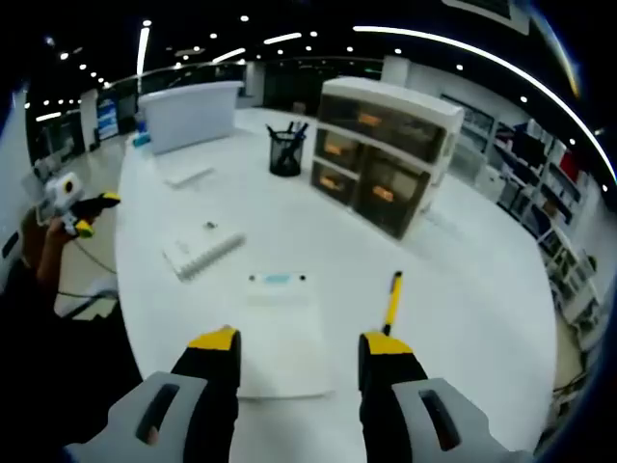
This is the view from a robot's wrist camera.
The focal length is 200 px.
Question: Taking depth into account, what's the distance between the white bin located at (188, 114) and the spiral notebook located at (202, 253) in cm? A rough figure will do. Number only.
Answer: 62

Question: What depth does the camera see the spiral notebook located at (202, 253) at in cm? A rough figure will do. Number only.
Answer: 25

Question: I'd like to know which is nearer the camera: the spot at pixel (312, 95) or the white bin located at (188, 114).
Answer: white bin located at (188, 114)

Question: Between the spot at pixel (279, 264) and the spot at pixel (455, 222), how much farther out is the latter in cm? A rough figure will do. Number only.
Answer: 14

